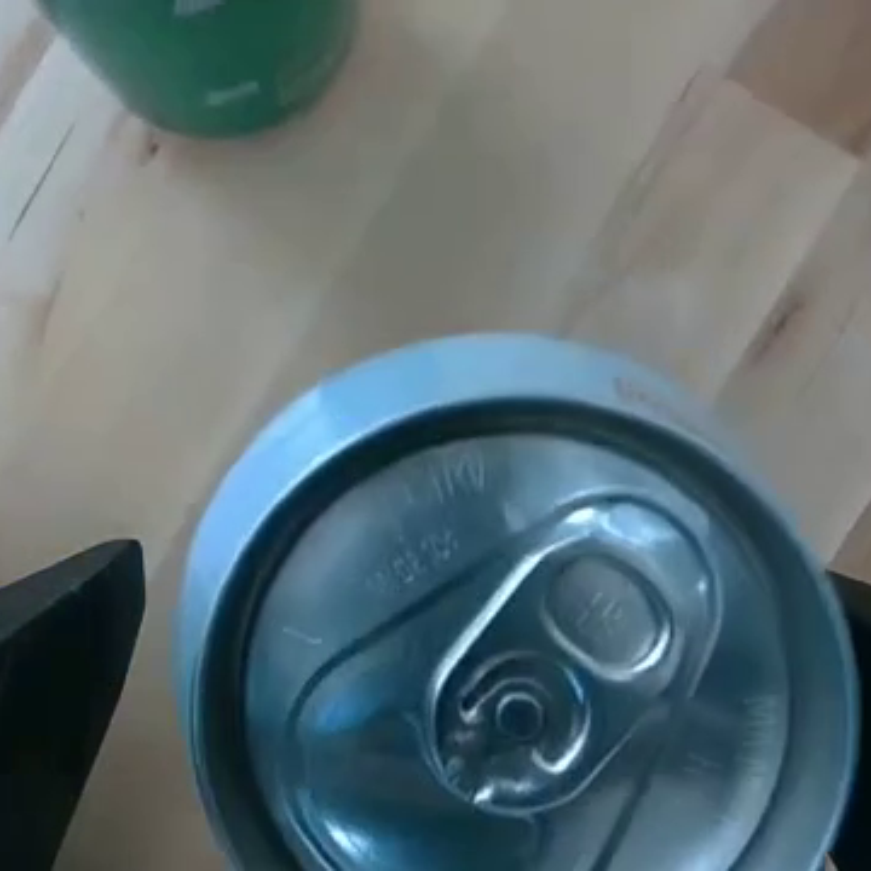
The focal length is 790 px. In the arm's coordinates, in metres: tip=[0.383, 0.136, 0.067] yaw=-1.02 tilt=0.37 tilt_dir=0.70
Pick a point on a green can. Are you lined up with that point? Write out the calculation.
Green can: at (218, 64)
Going straight down, the gripper lands at: (438, 579)
Gap right in the image ≈ -0.037 m
Gap up in the image ≈ 0.089 m
Image right, in the arm's axes = (cos(yaw), sin(yaw)) = (cos(-1.02), sin(-1.02)) = (0.523, -0.852)
Image up, in the arm's axes = (-sin(yaw), cos(yaw)) = (0.852, 0.523)
Move = gap right × image right + gap up × image up = -0.037 × (0.523, -0.852) + 0.089 × (0.852, 0.523) = (0.056, 0.078) m
Target = tip + move = (0.383, 0.136) + (0.056, 0.078) = (0.439, 0.214) m
Distance to move = √(0.056² + 0.078²) = 0.096 m
Lined up (within 0.02 m)? 0.096 ≥ 0.02, so no
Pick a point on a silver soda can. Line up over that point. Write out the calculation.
Silver soda can: at (518, 666)
Going straight down, the gripper lands at: (438, 579)
Gap right in the image ≈ 0.006 m
Gap up in the image ≈ 0.000 m
Image right, in the arm's axes = (cos(yaw), sin(yaw)) = (cos(-1.02), sin(-1.02)) = (0.523, -0.852)
Image up, in the arm's axes = (-sin(yaw), cos(yaw)) = (0.852, 0.523)
Move = gap right × image right + gap up × image up = 0.006 × (0.523, -0.852) + 0.000 × (0.852, 0.523) = (0.003, -0.005) m
Target = tip + move = (0.383, 0.136) + (0.003, -0.005) = (0.386, 0.131) m
Distance to move = √(0.003² + (-0.005)²) = 0.006 m
Already lined up (within 0.02 m)? 0.006 < 0.02, so yes
